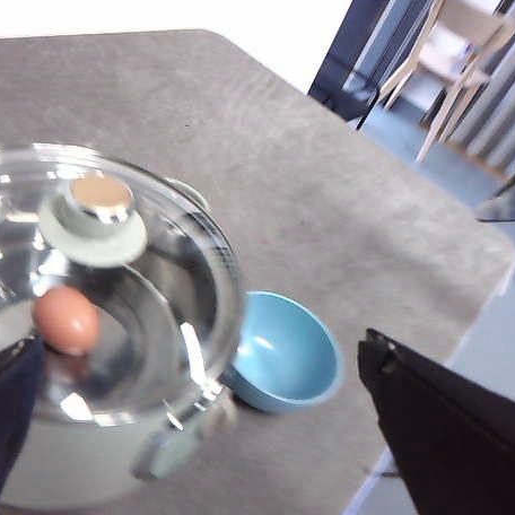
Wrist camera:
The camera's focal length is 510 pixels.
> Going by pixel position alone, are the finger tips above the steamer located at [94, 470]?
yes
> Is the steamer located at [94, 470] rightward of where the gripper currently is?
no
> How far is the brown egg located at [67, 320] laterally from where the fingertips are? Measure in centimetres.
10.0 cm left
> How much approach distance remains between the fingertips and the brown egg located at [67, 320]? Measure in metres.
0.221 m
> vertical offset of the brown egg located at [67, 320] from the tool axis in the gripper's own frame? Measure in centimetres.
11.3 cm down
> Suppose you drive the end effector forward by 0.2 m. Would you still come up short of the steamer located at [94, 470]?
no
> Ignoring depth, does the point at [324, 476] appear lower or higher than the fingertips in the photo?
lower
